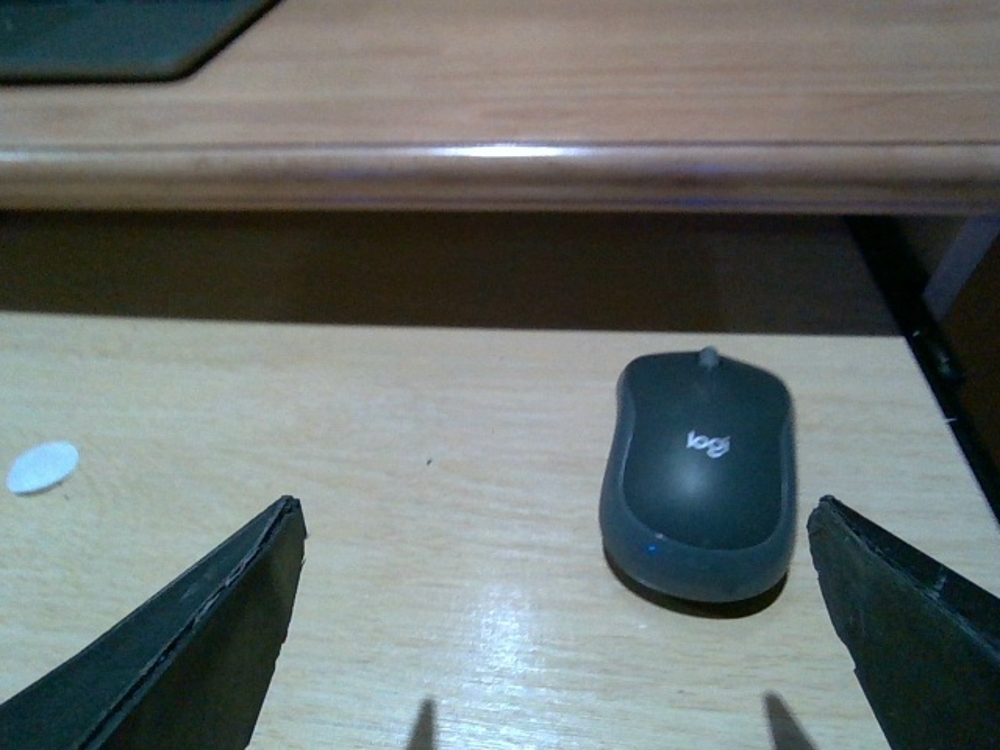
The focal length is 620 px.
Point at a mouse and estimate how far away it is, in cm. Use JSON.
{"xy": [696, 514], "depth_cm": 16.7}
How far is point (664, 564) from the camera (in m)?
0.169
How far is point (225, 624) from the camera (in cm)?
7.6
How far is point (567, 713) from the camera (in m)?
0.163
